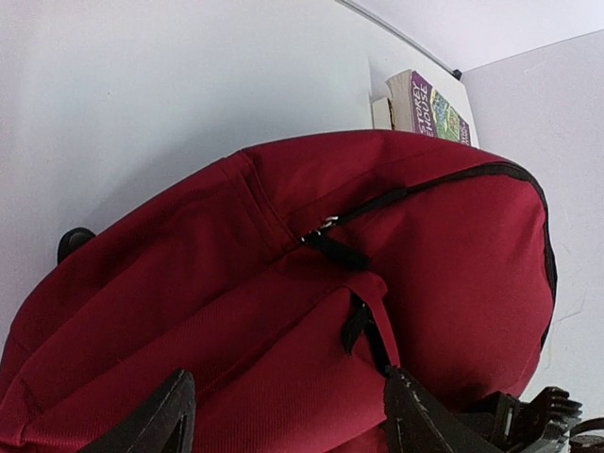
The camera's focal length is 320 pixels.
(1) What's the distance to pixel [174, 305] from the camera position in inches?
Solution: 5.6 in
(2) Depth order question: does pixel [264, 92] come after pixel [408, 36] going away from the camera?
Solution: no
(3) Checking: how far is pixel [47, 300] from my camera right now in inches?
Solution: 4.8 in
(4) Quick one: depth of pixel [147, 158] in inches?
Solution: 8.2 in
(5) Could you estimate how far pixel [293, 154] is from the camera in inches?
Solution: 7.1 in
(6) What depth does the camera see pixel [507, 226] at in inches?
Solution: 6.9 in
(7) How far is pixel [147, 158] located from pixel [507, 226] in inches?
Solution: 9.7 in
